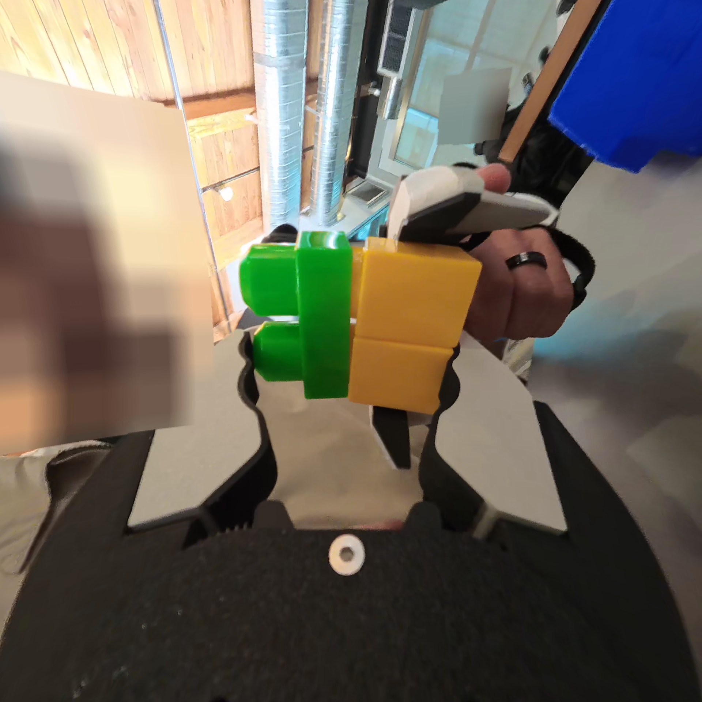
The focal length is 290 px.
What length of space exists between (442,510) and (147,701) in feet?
0.195

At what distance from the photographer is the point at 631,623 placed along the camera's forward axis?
0.045m

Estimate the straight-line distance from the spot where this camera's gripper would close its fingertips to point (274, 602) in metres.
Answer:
0.111

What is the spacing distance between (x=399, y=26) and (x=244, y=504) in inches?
193.75

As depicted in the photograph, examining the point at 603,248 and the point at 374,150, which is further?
the point at 374,150

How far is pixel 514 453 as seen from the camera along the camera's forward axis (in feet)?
0.232

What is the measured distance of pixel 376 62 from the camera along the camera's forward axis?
373.6 centimetres

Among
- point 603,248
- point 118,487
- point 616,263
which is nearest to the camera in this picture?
point 118,487

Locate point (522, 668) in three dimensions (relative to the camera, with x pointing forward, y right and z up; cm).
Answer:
(3.8, 2.2, -4.1)

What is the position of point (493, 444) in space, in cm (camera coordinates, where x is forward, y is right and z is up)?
(7.3, 3.5, -2.3)

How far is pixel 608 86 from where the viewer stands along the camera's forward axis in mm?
192

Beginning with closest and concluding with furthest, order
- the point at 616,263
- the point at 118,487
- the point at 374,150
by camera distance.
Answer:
the point at 118,487, the point at 616,263, the point at 374,150

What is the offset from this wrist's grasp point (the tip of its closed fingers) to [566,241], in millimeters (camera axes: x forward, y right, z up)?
(36, 131, 57)

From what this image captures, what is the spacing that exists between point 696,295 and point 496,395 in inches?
5.31

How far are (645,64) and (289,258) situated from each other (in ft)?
0.859

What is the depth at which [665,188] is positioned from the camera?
0.729 ft

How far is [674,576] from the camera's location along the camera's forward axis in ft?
0.288

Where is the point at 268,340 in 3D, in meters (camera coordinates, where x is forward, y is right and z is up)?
(0.117, -0.033, 0.004)

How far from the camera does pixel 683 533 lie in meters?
0.092

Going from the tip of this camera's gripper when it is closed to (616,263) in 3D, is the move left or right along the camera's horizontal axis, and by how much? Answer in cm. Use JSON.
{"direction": "right", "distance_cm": 20.8}

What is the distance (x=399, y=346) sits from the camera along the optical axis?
110 mm

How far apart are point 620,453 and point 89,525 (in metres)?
0.185

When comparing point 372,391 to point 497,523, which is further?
point 372,391

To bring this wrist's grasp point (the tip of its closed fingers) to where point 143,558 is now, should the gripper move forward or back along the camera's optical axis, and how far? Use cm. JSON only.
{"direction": "back", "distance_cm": 9.2}

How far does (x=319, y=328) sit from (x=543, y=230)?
0.511 ft

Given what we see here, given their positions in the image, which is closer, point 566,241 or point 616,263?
point 566,241

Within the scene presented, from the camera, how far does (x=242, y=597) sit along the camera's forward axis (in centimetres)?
4.4
